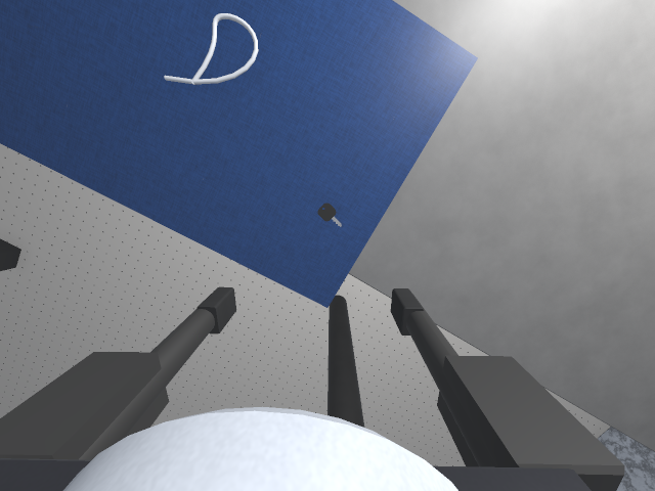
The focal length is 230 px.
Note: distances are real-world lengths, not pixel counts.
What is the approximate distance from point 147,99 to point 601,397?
0.944 m

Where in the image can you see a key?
(328, 213)

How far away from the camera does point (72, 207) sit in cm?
106.1

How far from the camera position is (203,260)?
111.2 cm

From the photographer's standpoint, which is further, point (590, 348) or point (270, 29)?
point (590, 348)

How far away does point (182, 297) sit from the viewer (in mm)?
1159

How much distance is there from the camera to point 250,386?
1281mm

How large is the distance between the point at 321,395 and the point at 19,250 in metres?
1.693

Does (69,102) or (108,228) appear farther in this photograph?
(108,228)

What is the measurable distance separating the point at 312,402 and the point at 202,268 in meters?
0.969

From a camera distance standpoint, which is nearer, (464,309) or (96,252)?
(464,309)

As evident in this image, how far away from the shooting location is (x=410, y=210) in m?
0.361

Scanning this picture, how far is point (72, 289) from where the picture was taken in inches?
45.60

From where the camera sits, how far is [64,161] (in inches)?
13.74

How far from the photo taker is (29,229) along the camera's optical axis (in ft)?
3.570

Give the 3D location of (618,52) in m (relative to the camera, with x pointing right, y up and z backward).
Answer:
(0.397, 0.263, -0.309)

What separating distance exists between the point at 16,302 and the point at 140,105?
1.665 meters

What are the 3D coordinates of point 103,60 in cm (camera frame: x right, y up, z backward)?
(-31.3, 25.9, -31.7)
